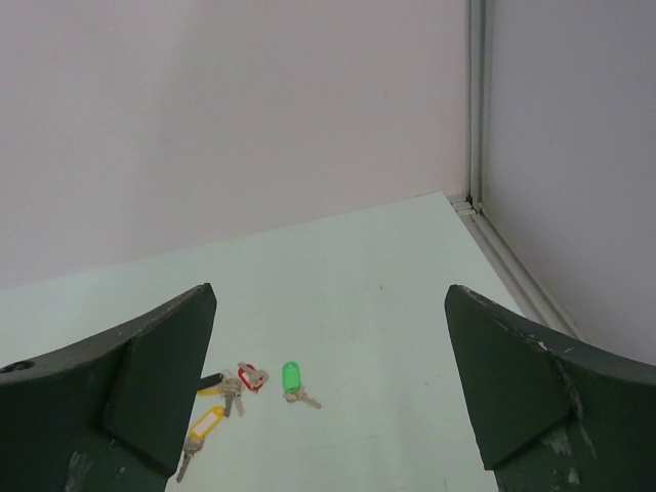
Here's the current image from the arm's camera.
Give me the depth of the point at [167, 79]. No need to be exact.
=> approx. 62 centimeters
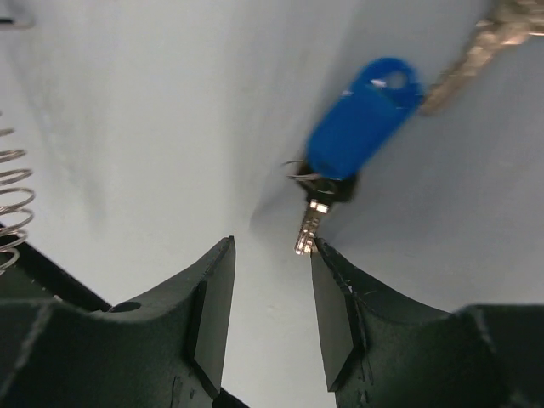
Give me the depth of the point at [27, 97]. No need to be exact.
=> approx. 20 centimeters
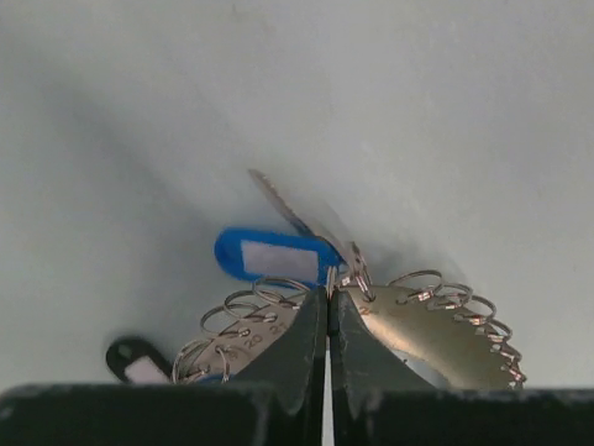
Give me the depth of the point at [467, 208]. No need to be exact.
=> approx. 19 centimeters
